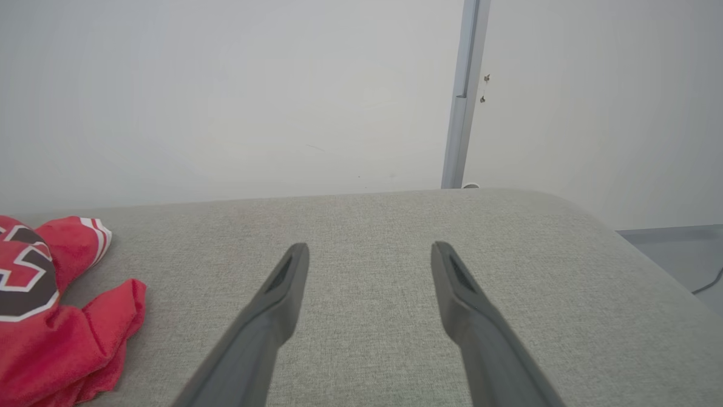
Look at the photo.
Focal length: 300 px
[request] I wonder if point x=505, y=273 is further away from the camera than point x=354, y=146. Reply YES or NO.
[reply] NO.
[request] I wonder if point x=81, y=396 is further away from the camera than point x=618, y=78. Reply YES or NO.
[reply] NO.
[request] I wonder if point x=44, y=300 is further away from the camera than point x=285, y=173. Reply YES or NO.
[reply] NO.
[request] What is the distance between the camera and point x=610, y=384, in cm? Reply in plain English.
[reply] From the lens, point x=610, y=384 is about 18.0 cm away.
